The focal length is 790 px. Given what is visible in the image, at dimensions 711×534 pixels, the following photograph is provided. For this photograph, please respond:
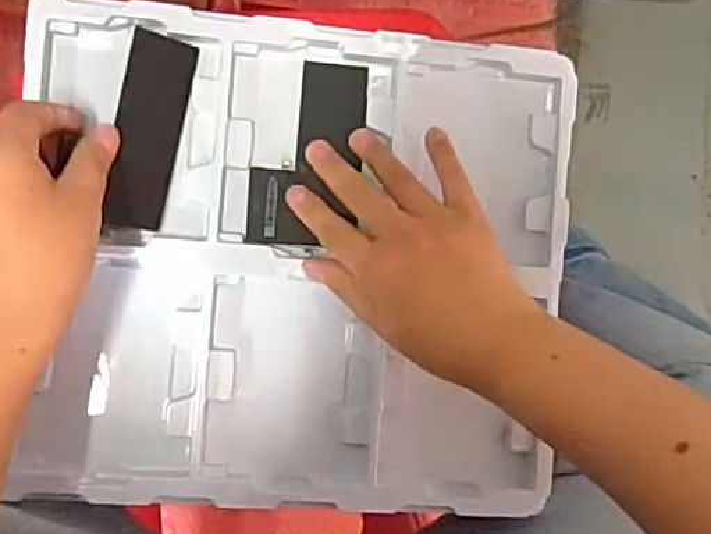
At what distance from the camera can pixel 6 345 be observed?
1.086 ft

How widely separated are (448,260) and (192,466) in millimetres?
187

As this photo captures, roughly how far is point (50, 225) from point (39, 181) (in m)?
0.023

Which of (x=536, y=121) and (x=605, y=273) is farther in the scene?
(x=605, y=273)

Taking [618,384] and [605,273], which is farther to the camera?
[605,273]

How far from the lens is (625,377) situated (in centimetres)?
35.9

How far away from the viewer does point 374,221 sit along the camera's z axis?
42.1cm

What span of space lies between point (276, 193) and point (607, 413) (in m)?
0.219

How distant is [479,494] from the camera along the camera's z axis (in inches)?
18.62

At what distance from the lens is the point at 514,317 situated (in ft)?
1.266

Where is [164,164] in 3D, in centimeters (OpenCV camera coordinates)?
(-10.9, -5.9, 45.0)

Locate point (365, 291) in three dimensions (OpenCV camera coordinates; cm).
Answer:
(0.5, 1.3, 41.3)

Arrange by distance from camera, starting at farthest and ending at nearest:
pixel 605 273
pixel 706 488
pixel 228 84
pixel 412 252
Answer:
pixel 605 273 > pixel 228 84 > pixel 412 252 > pixel 706 488

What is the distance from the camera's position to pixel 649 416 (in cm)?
34.9

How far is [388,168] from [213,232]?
106 millimetres

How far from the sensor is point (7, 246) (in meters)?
0.345

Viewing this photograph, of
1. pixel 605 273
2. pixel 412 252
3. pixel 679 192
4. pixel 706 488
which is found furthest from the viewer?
pixel 679 192

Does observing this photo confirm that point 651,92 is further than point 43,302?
Yes

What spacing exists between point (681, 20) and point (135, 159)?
93.9 cm

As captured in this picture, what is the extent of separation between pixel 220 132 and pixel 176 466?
7.55 inches

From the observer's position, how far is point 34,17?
1.398 ft

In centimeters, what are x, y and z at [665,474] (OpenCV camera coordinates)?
(13.3, 8.9, 34.1)

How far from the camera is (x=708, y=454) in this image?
330mm
